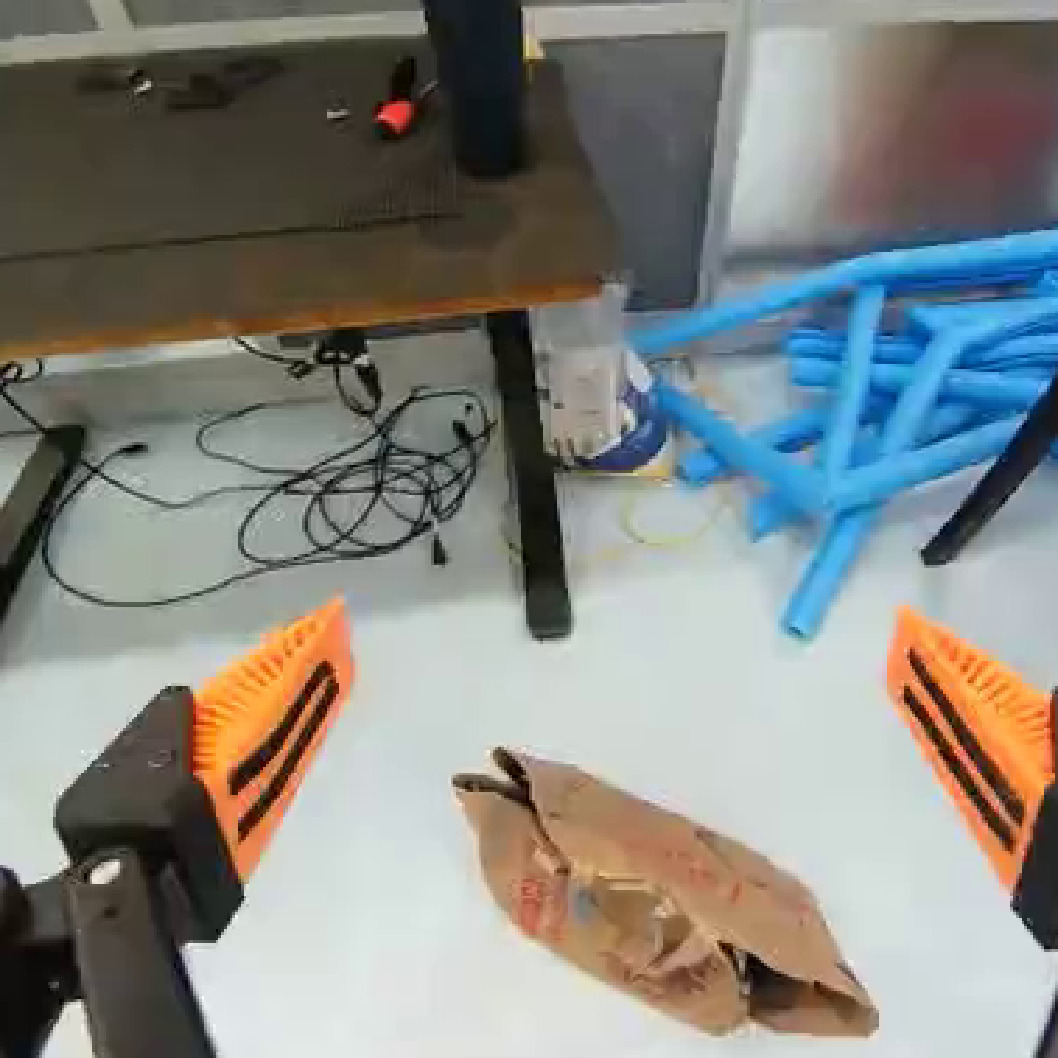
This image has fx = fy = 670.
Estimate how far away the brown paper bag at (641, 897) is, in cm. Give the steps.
Actual span ~ 37.3 cm
Opposite edges: (462, 808), (877, 1016)
Span in pixels = sqrt((877 - 462)**2 + (1016 - 808)**2) = 464 px
Depth = focal length * actual span / span in pixels = 670 * 37.3 / 464 = 53.9 cm
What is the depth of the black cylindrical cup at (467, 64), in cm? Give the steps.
Actual span ~ 7.1 cm
Opposite edges: (436, 66), (520, 61)
Span in pixels = sqrt((520 - 436)**2 + (66 - 61)**2) = 84 px
Depth = focal length * actual span / span in pixels = 670 * 7.1 / 84 = 56.6 cm
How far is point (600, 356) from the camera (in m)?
1.083
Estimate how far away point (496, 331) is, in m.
0.805
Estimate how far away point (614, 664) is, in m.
1.012
